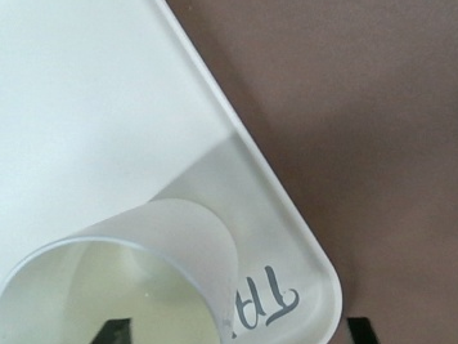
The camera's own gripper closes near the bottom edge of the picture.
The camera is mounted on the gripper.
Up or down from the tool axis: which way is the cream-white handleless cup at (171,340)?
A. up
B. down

B.

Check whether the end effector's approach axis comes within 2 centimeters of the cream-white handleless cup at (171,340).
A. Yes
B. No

B.

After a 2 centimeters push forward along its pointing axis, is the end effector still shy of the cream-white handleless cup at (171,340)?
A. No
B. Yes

B.

